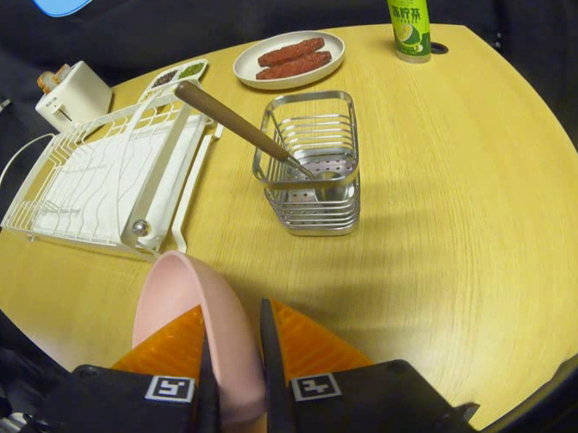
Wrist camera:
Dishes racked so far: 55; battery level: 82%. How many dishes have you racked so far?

You have racked 55 dishes so far.

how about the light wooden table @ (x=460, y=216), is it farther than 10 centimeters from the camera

Yes.

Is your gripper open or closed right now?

Closed around something pink

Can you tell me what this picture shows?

Your gripper is holding a pink object over a light wooden table with a white dish rack, a metal wire basket holding a brown-handled utensil, a dish of reddish-brown food and a green drink container.

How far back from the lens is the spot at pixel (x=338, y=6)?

Approximately 47.7 centimeters.

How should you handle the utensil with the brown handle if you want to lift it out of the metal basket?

Grip it by the brown handle and pull it up along its slant so it doesn't catch on the basket's wires.

